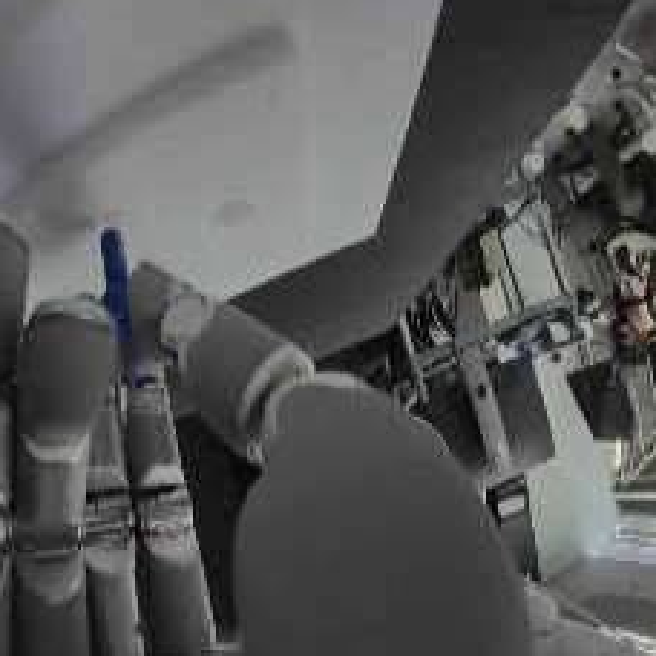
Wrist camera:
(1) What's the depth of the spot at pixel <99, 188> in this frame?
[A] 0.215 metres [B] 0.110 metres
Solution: [B] 0.110 metres
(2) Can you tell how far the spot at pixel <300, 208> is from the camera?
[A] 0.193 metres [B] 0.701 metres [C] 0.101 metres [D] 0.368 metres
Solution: [A] 0.193 metres
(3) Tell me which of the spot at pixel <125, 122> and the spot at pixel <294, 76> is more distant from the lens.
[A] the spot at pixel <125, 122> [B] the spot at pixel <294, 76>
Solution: [B] the spot at pixel <294, 76>
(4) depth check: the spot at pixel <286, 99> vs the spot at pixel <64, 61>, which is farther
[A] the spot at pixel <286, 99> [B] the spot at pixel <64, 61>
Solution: [A] the spot at pixel <286, 99>
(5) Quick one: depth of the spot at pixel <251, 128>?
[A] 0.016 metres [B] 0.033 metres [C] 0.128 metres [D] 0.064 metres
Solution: [C] 0.128 metres
